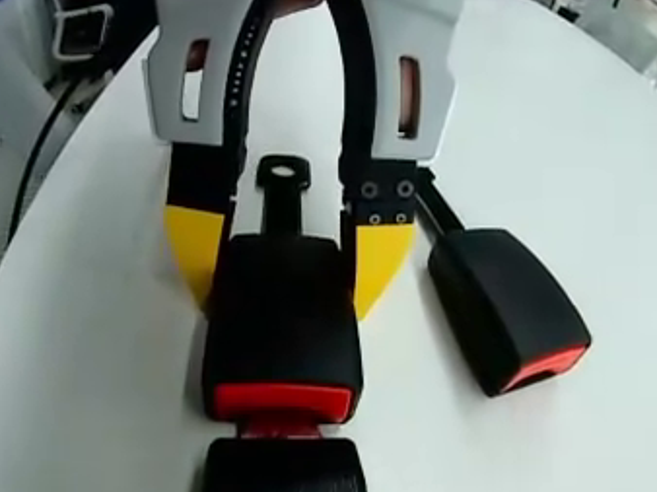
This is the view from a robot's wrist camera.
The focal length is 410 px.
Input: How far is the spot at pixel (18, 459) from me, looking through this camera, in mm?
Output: 111
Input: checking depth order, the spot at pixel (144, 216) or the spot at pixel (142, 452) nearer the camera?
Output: spot at pixel (142, 452)
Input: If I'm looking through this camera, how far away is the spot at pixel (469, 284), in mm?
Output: 169
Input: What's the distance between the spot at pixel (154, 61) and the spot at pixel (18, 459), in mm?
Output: 157
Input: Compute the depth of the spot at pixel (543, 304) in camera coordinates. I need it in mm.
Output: 162
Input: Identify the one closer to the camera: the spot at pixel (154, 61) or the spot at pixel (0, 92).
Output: spot at pixel (154, 61)
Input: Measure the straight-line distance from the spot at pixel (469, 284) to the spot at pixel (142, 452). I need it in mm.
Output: 147
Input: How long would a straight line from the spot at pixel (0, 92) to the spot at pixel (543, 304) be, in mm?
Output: 339
